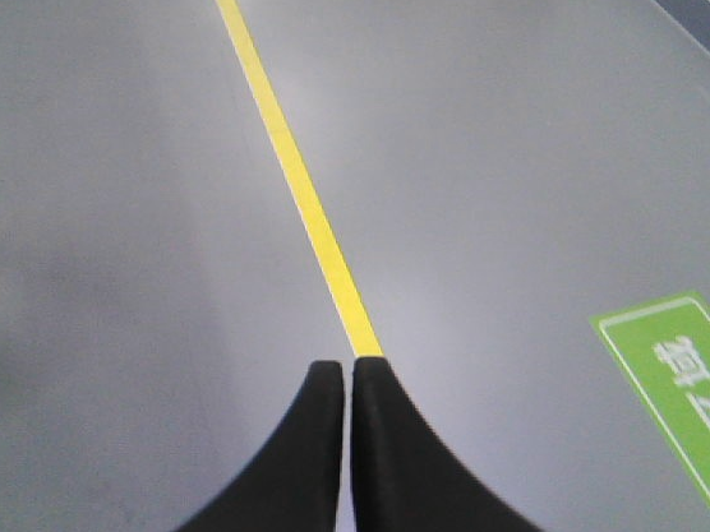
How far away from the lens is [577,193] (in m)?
1.467

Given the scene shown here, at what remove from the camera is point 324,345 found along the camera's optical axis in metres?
1.201

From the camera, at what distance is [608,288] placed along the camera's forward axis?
132.3 centimetres

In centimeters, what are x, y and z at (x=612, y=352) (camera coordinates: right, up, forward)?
(49.9, -16.8, 124.1)

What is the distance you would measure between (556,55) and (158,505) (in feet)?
5.082

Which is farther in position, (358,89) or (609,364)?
(358,89)

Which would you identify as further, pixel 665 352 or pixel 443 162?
pixel 443 162

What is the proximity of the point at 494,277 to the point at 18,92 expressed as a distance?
1.218 meters

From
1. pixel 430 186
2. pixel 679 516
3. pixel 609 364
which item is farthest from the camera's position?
pixel 430 186

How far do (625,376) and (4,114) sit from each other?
1.481 metres

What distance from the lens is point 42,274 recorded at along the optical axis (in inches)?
48.65

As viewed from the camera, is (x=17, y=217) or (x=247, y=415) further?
(x=17, y=217)

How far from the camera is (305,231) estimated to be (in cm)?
135.4

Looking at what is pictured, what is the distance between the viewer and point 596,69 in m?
1.769

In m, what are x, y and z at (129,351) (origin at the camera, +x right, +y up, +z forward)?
(-0.410, -0.156, 1.153)

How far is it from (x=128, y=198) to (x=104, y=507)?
645mm

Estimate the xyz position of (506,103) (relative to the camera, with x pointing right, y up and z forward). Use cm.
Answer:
(40.3, 43.3, 167.2)

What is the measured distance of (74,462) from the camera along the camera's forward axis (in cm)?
103.9

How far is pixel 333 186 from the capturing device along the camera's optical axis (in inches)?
56.77

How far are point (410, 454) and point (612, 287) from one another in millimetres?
1352

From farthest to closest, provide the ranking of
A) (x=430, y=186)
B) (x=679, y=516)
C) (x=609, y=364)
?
(x=430, y=186) → (x=609, y=364) → (x=679, y=516)

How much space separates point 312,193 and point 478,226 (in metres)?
0.383

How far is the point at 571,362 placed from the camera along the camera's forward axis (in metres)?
1.223
